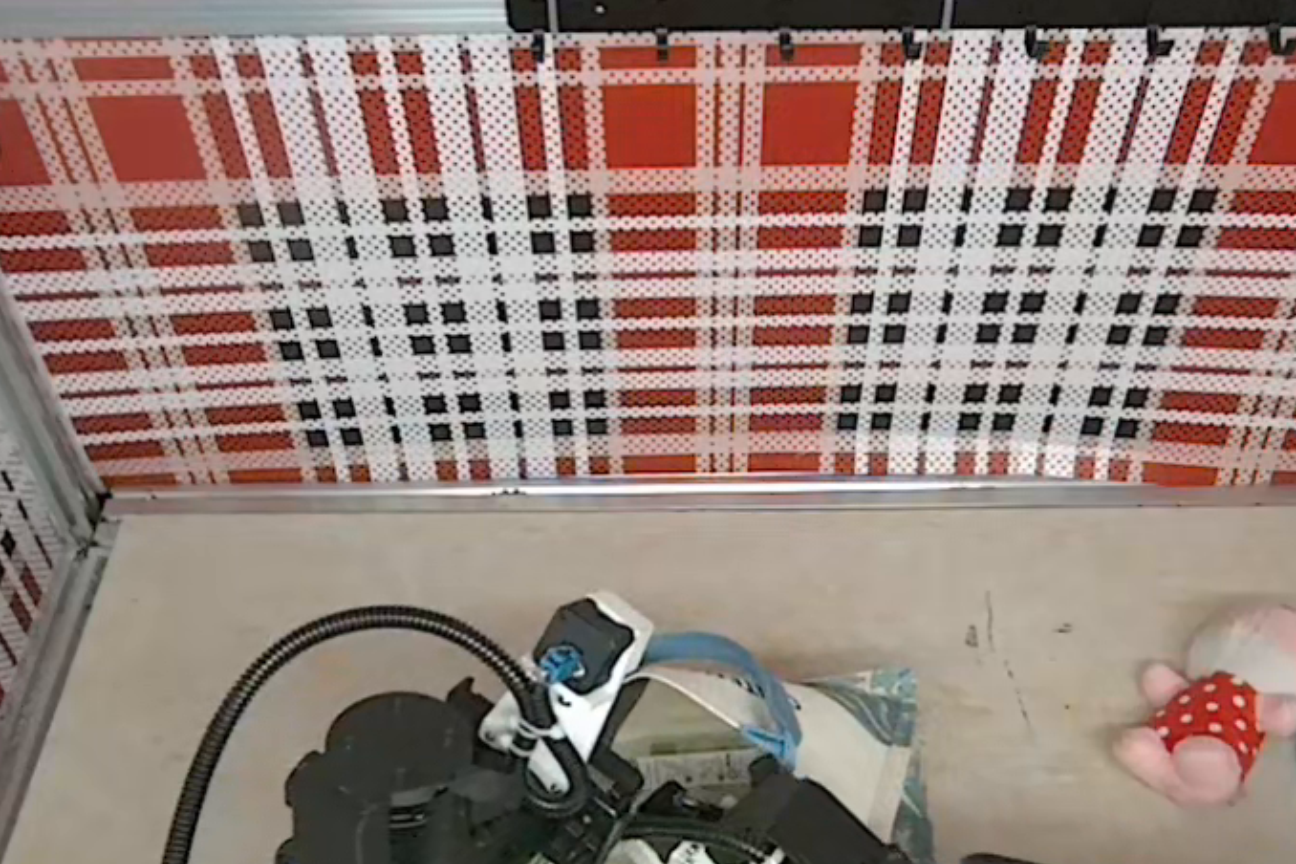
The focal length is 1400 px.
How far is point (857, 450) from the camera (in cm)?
127.8
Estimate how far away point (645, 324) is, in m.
1.164
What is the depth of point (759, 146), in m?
1.030
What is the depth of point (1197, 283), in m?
1.128
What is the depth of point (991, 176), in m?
1.051
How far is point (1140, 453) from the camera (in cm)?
126.2
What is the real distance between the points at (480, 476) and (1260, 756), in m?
0.704
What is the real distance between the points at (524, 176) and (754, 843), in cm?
62.2
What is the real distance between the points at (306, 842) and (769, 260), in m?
0.713
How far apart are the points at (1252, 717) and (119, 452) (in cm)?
96.1
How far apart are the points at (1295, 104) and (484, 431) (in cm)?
69.5
